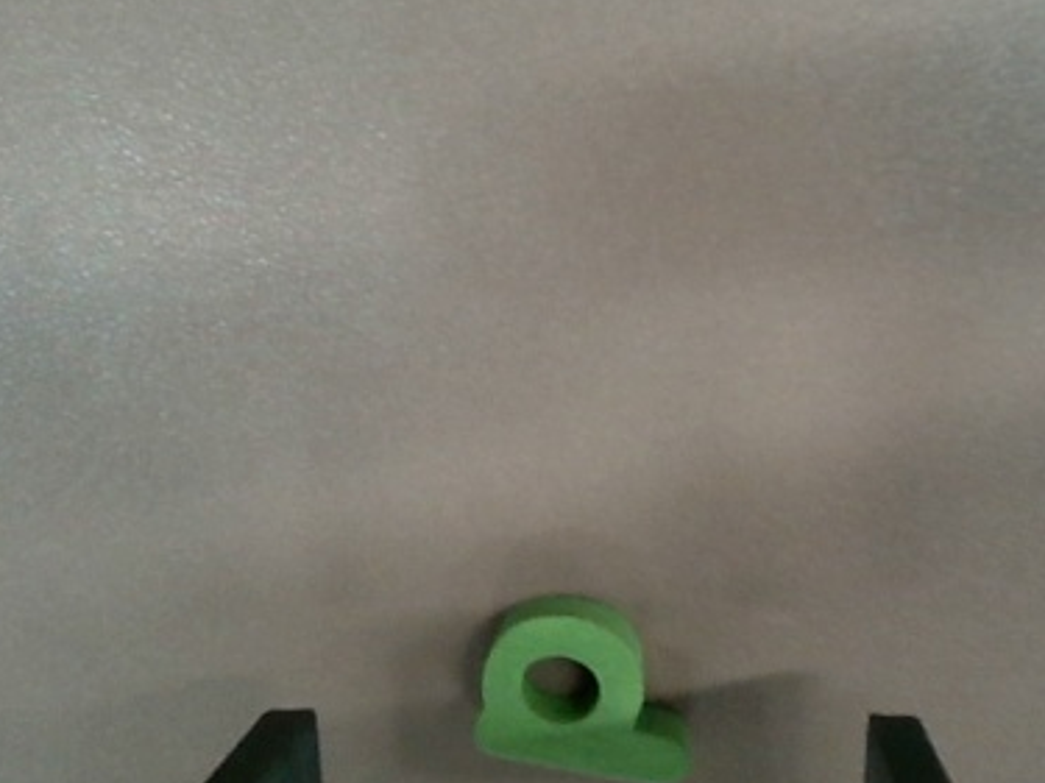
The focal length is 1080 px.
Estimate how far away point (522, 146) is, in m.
0.152
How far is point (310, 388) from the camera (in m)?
0.158
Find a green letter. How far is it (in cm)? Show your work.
Location: (572, 695)
Edge pixels: (480, 667), (671, 703)
Size in the image = √((671 − 480)² + (703 − 667)²) = 194 px
Actual size ≈ 3.1 cm
Depth = focal length × actual size ÷ size in the image = 1080 × 3.1 ÷ 194 = 17.3 cm
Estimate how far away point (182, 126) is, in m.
0.151
